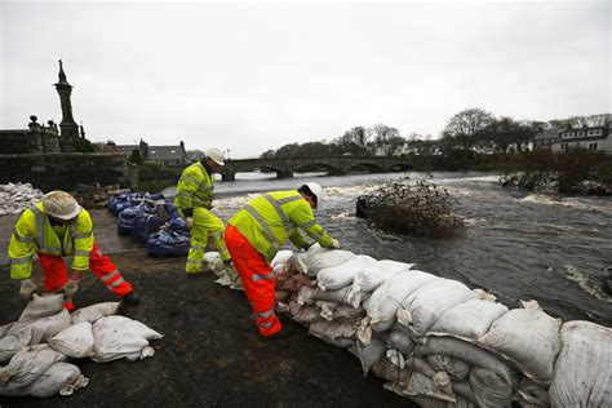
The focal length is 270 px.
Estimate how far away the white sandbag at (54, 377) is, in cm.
165.0
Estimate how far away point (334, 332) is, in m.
2.074
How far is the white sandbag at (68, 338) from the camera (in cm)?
185.4
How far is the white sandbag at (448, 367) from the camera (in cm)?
149.0
